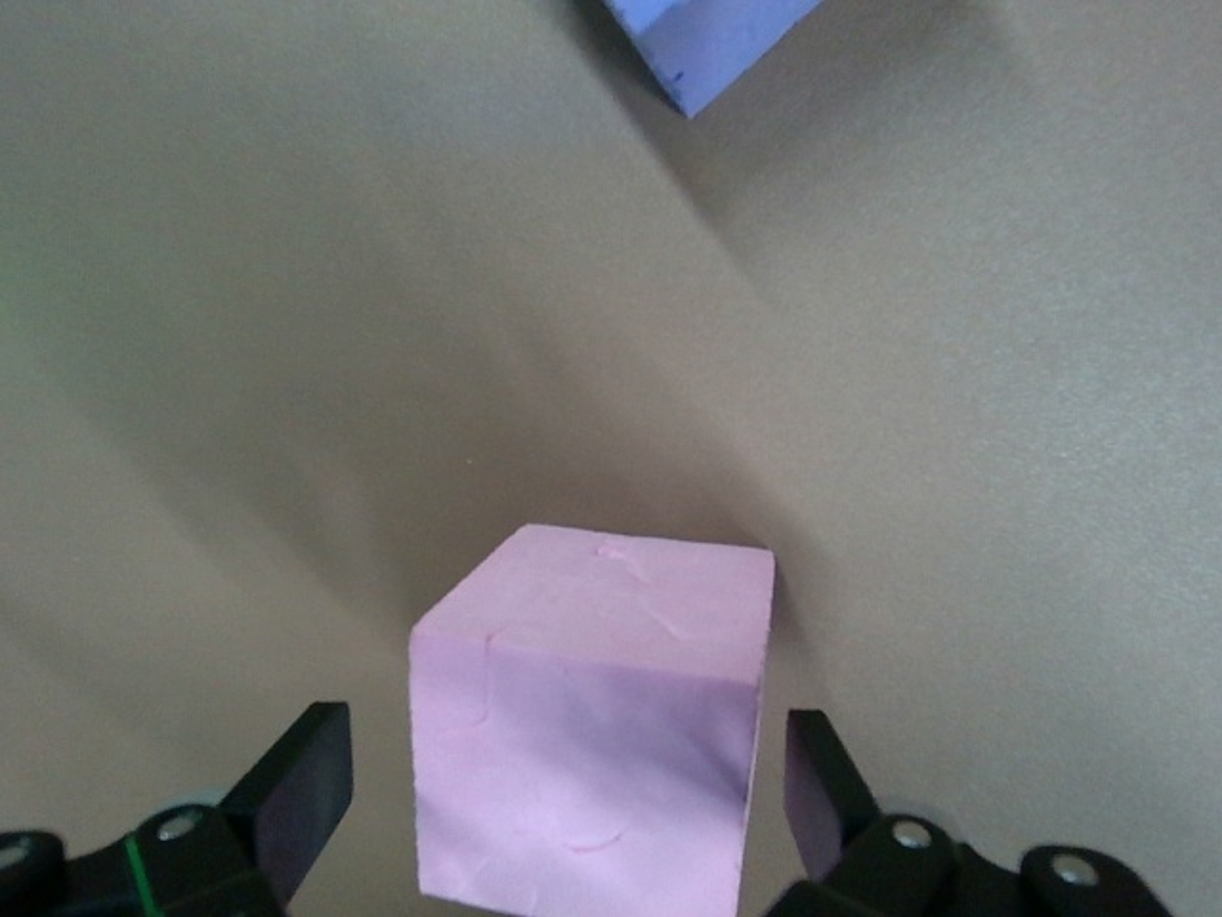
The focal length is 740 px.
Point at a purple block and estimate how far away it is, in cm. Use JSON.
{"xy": [587, 673], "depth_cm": 12.2}
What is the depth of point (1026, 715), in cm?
17.1
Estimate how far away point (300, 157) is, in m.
0.177
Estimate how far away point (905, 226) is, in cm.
15.1
